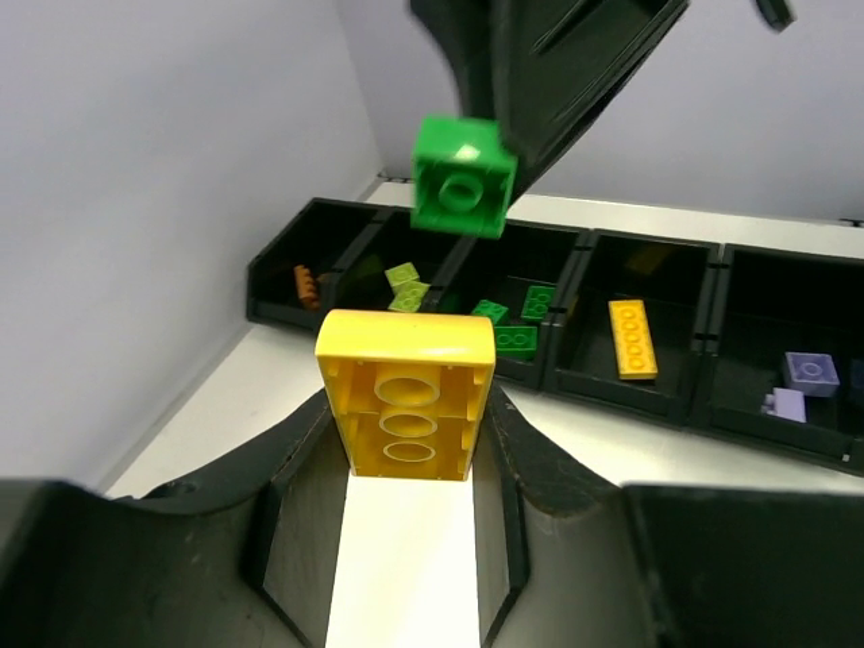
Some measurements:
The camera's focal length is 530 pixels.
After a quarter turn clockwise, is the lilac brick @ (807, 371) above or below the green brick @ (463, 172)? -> below
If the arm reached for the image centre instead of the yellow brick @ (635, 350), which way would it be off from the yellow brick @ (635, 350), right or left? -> left
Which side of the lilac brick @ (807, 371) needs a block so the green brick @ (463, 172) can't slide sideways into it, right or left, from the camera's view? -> left
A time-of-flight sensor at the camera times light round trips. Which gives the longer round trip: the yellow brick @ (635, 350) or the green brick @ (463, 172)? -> the yellow brick
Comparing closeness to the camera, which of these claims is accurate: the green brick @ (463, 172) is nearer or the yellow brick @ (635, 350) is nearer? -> the green brick is nearer
